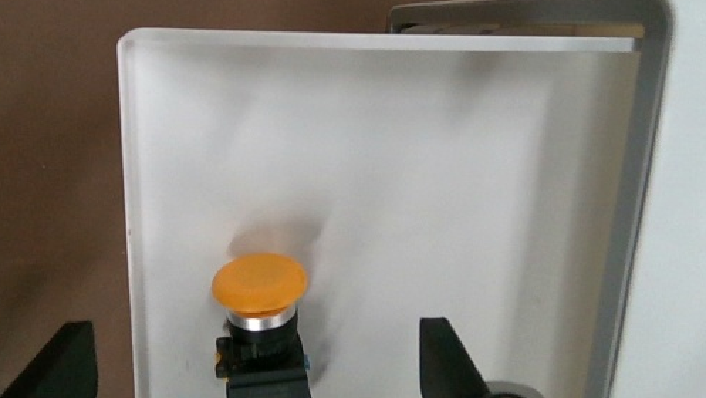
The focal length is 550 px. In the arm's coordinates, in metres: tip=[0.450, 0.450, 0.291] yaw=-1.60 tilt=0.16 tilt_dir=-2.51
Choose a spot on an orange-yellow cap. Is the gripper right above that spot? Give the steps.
Orange-yellow cap: pixel (257, 283)
Where the gripper would land: (250, 224)
Error right in the image ≈ 0.001 m
Error up in the image ≈ -0.017 m
Image right, in the arm's axes = (cos(yaw), sin(yaw)) = (cos(-1.60), sin(-1.60)) = (-0.029, -1.000)
Image up, in the arm's axes = (-sin(yaw), cos(yaw)) = (1.000, -0.029)
Move = error right × image right + error up × image up = 0.001 × (-0.029, -1.000) + (-0.017) × (1.000, -0.029) = (-0.017, -0.001) m
New position = tip + move = (0.450, 0.450) + (-0.017, -0.001) = (0.433, 0.449) m
Length of the move = √((-0.017)² + (-0.001)²) = 0.017 m
Lined up (within 0.02 m)? 0.017 < 0.02, so yes
